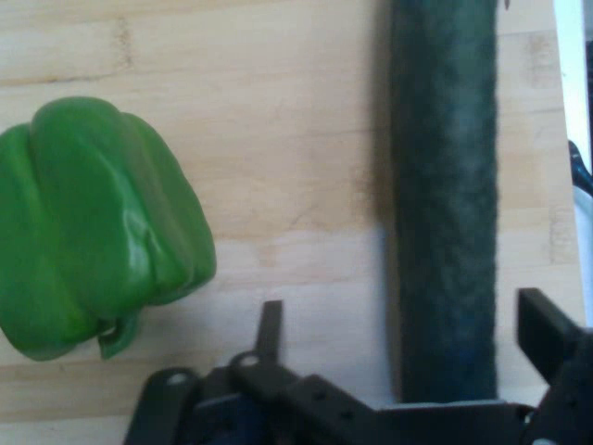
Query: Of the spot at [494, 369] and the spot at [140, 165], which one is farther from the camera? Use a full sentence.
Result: Of the two, the spot at [140, 165] and the spot at [494, 369], the farther is the spot at [494, 369].
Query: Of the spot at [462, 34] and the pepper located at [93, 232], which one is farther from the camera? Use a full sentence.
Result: Of the two, the pepper located at [93, 232] and the spot at [462, 34], the farther is the spot at [462, 34].
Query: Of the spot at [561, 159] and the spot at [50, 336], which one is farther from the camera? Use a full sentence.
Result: Of the two, the spot at [50, 336] and the spot at [561, 159], the farther is the spot at [561, 159].
